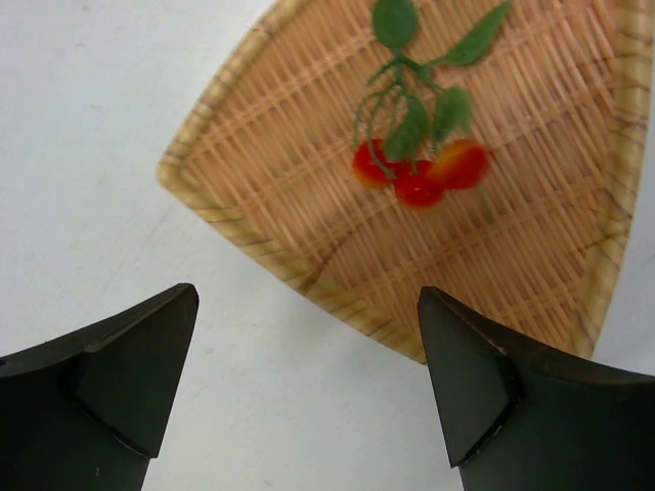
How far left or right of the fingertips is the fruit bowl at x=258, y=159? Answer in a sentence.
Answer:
The TCP must translate sideways to align with the fruit bowl, by 1.1 inches to the left.
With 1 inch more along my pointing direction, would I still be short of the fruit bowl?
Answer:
yes
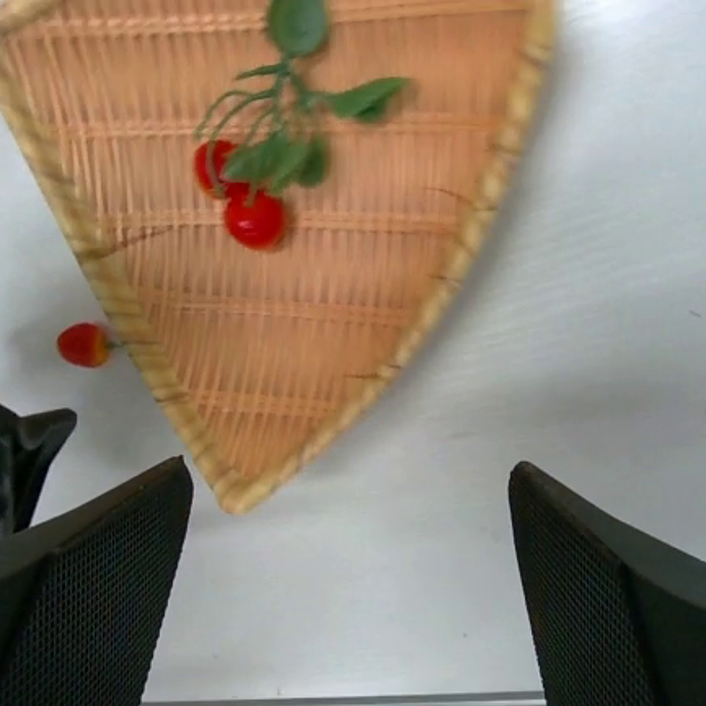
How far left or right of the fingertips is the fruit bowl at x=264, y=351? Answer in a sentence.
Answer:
The TCP must translate sideways to align with the fruit bowl, by 1.7 inches to the left.
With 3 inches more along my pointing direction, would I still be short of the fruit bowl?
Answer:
yes
